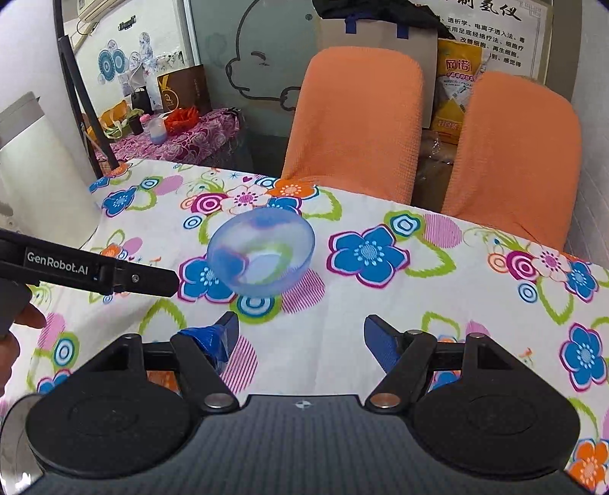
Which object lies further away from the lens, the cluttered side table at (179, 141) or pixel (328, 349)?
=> Checking the cluttered side table at (179, 141) against pixel (328, 349), the farther from the camera turns out to be the cluttered side table at (179, 141).
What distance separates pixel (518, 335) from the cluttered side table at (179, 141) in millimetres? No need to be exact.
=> Going straight from pixel (518, 335) to the cluttered side table at (179, 141) covers 1424 millimetres.
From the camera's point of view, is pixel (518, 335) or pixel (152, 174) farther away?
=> Depth comparison of pixel (152, 174) and pixel (518, 335): the farther is pixel (152, 174).
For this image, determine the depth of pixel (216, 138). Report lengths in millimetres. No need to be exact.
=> The depth at pixel (216, 138) is 1308 millimetres.
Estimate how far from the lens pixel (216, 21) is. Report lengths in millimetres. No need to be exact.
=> The camera sees pixel (216, 21) at a depth of 1121 millimetres.
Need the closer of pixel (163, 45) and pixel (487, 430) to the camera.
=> Between pixel (163, 45) and pixel (487, 430), the one closer to the camera is pixel (487, 430).
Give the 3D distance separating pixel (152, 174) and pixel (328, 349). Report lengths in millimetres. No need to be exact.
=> The distance of pixel (152, 174) from pixel (328, 349) is about 464 millimetres.
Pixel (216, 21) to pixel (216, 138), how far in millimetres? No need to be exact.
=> A straight line from pixel (216, 21) to pixel (216, 138) would be 701 millimetres long.
